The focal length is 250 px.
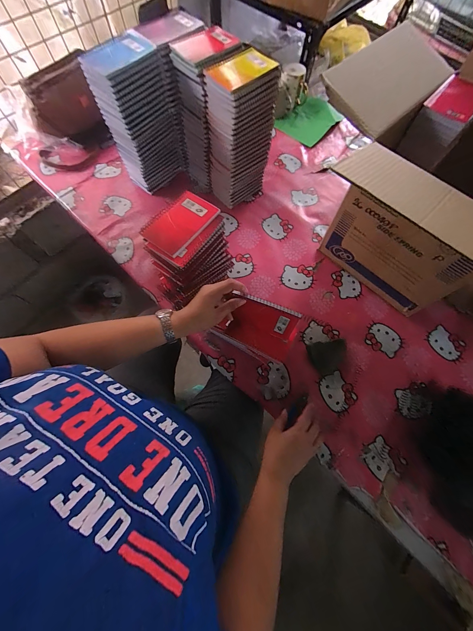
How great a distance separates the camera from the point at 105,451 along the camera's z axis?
23.5cm

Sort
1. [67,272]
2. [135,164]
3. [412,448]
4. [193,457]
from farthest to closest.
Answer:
[67,272] → [135,164] → [412,448] → [193,457]

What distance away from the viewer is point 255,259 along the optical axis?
66.4cm

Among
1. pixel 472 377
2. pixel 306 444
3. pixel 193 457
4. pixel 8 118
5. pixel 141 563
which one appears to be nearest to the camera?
pixel 141 563

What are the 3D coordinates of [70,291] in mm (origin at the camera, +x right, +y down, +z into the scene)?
(-823, -120, 1238)

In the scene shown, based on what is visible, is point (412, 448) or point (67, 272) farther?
point (67, 272)

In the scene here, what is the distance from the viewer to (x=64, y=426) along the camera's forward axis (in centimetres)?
23.3

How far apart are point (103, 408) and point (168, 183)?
69.7 centimetres

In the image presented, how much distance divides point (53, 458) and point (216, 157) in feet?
2.217

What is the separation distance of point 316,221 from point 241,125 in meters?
0.315

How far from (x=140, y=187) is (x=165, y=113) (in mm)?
201

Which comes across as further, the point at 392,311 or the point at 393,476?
the point at 392,311

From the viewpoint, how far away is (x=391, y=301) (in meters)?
0.606

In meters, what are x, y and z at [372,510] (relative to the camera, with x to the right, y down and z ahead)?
(0.255, 0.364, 0.468)

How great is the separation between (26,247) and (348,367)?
123.5 centimetres

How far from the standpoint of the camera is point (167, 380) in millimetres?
673

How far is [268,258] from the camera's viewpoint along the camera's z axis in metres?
0.666

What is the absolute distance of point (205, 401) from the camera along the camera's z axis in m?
0.579

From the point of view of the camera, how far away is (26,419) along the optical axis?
0.218m

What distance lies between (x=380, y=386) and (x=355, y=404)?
7.5 cm

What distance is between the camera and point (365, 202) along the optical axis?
485 mm

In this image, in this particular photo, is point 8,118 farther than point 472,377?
Yes

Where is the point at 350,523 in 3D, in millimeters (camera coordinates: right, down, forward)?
(493, 895, 1079)
